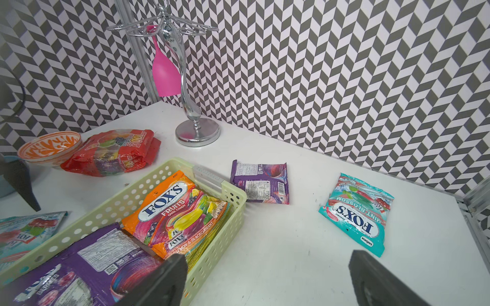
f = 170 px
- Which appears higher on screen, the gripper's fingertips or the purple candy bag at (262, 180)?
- The purple candy bag at (262, 180)
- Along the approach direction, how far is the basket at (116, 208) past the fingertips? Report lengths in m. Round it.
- Approximately 0.20 metres
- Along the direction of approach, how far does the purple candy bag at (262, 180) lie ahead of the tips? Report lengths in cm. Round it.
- Approximately 31 centimetres
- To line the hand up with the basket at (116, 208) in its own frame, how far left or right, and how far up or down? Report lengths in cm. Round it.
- Left by 28 centimetres, down by 14 centimetres
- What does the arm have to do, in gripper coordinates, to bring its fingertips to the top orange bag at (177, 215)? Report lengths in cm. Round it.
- Left by 16 centimetres, down by 15 centimetres, forward by 19 centimetres
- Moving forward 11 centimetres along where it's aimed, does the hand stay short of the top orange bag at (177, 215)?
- Yes
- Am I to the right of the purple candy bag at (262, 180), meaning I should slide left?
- No
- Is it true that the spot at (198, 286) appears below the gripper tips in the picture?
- Yes
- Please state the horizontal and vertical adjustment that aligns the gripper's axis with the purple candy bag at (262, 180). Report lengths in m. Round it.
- Right by 0.01 metres, down by 0.15 metres
